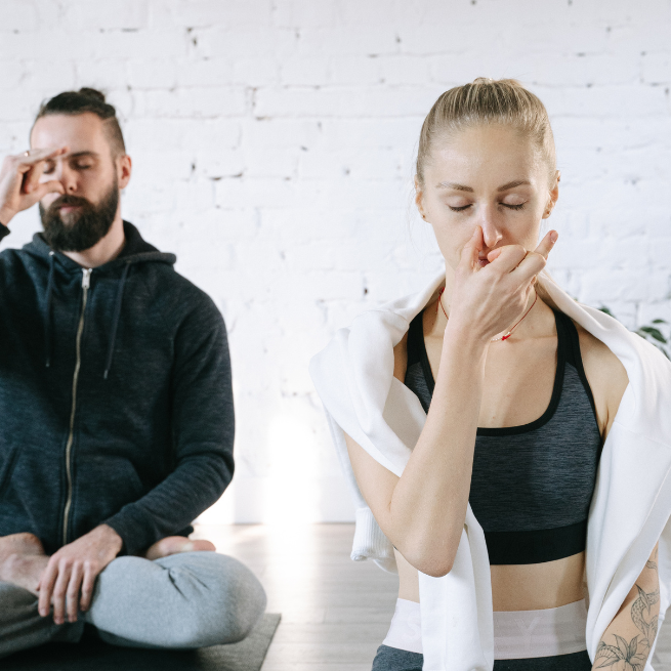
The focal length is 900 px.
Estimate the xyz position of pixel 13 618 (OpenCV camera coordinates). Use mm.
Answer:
(-652, 573, 1809)

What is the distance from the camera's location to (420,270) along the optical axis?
3153 millimetres

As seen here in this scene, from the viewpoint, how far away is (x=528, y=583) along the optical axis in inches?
44.2

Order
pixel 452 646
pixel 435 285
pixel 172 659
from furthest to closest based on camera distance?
pixel 172 659 → pixel 435 285 → pixel 452 646

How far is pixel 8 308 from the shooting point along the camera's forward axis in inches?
80.0

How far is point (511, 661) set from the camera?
1097mm

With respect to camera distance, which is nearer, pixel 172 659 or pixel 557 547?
pixel 557 547

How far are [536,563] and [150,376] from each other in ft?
3.76

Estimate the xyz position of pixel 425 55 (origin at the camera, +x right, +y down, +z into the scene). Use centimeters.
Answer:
(31, -96, 312)

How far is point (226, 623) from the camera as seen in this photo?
5.91ft

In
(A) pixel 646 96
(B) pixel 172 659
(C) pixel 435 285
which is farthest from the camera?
(A) pixel 646 96

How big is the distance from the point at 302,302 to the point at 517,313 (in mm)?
2158

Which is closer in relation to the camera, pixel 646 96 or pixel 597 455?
pixel 597 455

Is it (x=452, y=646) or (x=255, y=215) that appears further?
(x=255, y=215)

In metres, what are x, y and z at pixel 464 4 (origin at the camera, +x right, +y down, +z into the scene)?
(0.44, -1.13, 3.11)

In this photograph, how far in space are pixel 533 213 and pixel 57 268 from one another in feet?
4.33

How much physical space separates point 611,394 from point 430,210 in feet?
1.08

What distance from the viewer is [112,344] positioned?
2.01m

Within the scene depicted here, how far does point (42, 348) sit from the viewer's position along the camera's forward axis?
6.61 feet

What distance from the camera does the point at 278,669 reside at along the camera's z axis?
5.88ft

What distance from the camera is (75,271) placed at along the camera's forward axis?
6.86 ft

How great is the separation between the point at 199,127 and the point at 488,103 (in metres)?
2.16

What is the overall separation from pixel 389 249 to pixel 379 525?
6.90ft
